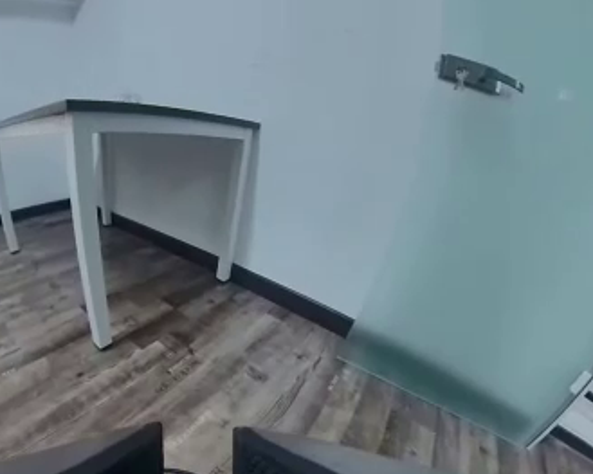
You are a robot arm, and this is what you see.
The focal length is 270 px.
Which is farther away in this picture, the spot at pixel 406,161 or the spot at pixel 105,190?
The spot at pixel 105,190.
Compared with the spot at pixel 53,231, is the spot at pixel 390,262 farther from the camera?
No.
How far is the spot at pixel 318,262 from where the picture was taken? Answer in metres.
Approximately 1.30 metres.
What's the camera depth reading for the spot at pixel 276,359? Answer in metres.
Approximately 1.04 metres.
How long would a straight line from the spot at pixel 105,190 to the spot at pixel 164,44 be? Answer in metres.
Approximately 1.18 metres.
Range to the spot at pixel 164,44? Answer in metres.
Approximately 1.34 metres.
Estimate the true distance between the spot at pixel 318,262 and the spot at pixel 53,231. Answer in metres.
Approximately 1.91 metres.
